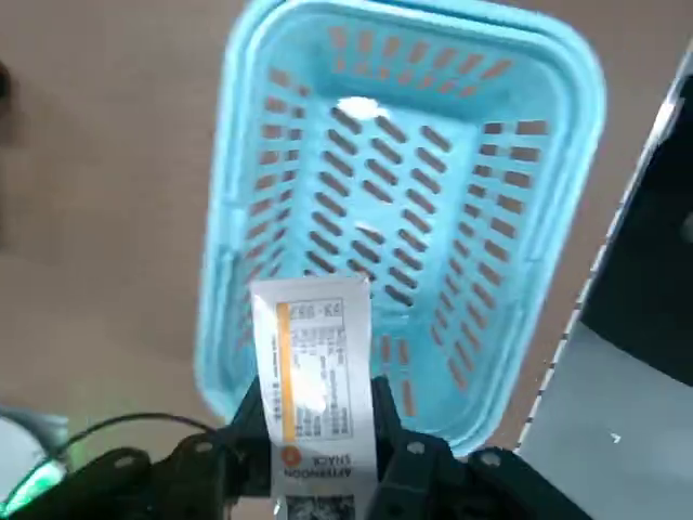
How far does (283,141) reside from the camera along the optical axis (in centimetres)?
34.5

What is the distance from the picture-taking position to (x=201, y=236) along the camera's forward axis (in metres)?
0.47

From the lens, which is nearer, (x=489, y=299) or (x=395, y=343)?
(x=489, y=299)

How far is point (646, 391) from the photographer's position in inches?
54.22

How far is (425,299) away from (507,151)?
0.641ft

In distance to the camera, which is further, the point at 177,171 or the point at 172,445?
the point at 172,445

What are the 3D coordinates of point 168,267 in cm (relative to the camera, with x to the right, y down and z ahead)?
(-20.9, 0.3, 48.1)

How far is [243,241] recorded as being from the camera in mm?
300

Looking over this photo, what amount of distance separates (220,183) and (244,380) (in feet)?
0.53

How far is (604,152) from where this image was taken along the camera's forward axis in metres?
0.43

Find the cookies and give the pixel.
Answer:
(317, 374)

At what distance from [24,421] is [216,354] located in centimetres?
43.3

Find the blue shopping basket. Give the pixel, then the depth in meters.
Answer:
[402,217], 0.453 meters

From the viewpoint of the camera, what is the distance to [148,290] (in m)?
0.49

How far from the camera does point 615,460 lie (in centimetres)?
145.1

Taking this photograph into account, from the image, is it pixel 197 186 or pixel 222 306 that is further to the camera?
pixel 197 186

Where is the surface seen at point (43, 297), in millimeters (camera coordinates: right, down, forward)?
(-367, 39, 498)

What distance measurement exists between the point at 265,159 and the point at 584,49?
0.706 feet

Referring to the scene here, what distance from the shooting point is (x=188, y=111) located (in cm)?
43.1
